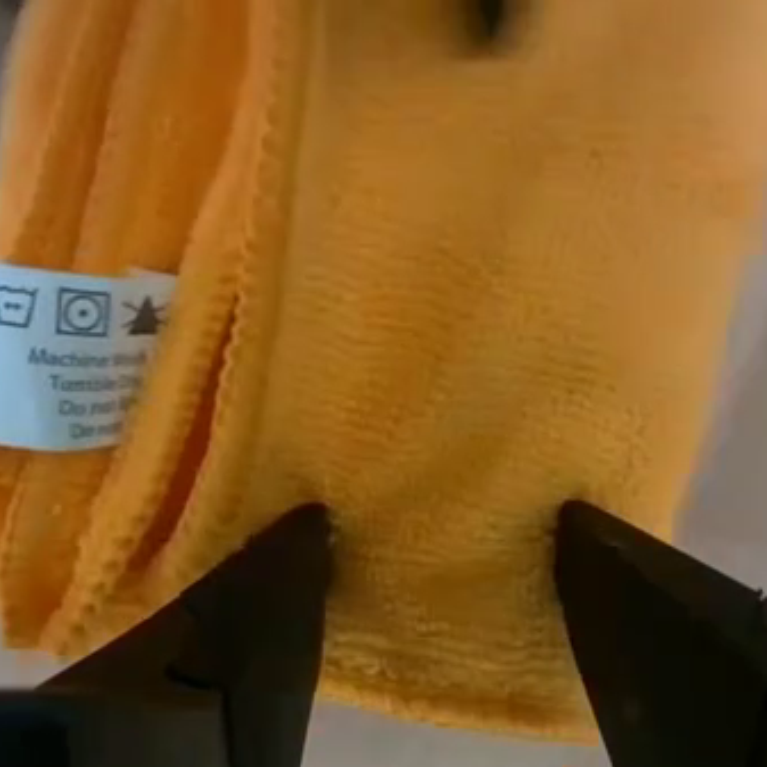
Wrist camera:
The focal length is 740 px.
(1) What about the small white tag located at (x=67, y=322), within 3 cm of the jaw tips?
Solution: No
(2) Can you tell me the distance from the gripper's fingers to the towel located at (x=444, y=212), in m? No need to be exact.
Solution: approx 0.05 m
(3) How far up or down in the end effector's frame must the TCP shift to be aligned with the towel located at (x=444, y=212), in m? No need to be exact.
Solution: Up: 0.05 m
